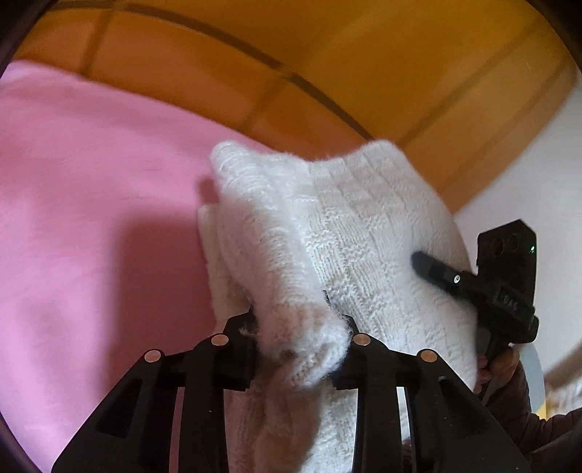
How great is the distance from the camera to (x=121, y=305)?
0.368ft

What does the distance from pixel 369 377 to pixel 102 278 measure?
6.37 inches

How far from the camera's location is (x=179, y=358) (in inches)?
3.17

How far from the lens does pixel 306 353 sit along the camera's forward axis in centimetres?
8.8

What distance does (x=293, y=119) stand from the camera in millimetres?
423

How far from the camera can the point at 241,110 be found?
1.244 ft

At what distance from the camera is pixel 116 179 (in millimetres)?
152

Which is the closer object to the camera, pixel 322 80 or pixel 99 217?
pixel 99 217

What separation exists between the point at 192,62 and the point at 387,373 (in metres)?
0.460

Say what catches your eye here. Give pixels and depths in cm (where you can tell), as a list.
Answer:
- pink bedspread [91,218]
- white knitted garment [346,226]: 17.0 cm

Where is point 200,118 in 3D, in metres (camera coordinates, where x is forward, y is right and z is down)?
(0.317, -0.150, -0.214)

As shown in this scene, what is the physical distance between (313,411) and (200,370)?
2.27 inches

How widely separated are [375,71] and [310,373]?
1.723 feet

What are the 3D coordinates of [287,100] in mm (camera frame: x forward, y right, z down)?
(383, -2, -288)

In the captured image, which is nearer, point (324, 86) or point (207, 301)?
point (207, 301)

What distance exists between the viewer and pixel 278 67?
0.318 meters

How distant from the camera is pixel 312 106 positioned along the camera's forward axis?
40.5 cm

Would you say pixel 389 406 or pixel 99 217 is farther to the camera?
pixel 99 217
